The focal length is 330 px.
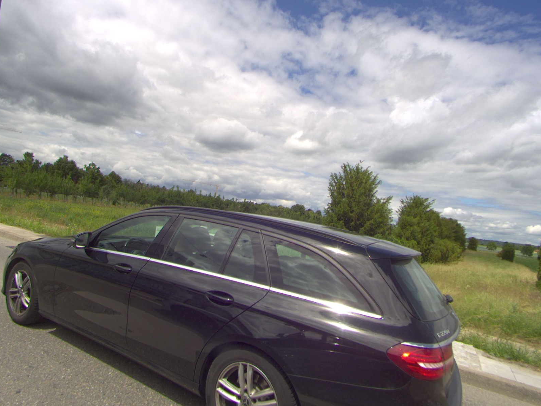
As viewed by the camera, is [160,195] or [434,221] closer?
[434,221]

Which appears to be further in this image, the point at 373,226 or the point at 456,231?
the point at 456,231

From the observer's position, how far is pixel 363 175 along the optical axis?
52.5 feet

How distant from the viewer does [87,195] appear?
202ft

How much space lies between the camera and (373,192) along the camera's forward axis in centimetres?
1576

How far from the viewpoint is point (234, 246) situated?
11.9 ft

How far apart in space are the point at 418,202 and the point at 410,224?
374 cm

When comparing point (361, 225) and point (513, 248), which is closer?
point (361, 225)

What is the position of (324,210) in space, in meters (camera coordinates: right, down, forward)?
(2.64, 0.37, 16.69)

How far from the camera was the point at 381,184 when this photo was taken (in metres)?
16.5

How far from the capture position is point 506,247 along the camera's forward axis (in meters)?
56.2

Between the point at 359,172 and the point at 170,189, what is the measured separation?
2530 inches

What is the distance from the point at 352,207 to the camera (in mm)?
15728

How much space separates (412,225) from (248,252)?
26.2m

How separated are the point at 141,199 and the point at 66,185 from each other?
15.0m

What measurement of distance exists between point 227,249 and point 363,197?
12.9m

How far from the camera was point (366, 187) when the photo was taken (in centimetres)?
1559

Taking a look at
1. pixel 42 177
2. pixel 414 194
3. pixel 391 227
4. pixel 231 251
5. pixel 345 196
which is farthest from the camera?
pixel 42 177

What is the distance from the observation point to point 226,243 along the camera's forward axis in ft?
11.7

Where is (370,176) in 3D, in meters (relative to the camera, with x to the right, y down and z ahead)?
(4.63, -1.16, 15.81)

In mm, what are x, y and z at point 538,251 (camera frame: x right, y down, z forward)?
(16570, 2884, 21572)

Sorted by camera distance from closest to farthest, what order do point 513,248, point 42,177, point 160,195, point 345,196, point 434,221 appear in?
1. point 345,196
2. point 434,221
3. point 42,177
4. point 513,248
5. point 160,195

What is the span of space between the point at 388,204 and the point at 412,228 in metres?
12.3
